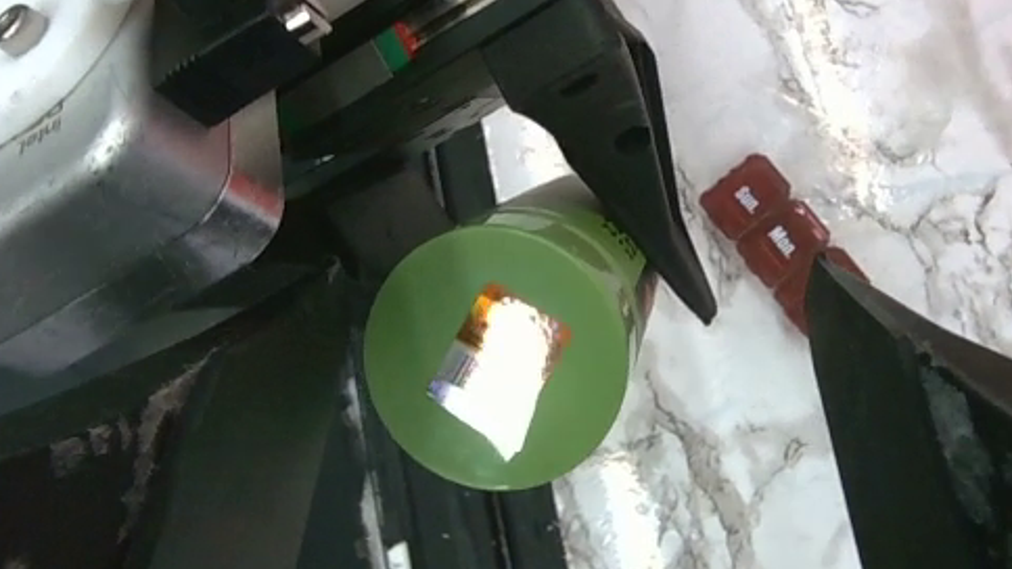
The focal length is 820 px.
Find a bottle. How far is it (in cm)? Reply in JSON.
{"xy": [509, 323], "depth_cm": 14.8}
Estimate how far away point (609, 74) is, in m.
0.14
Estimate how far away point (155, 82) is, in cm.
8.4
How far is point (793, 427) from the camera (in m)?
0.40
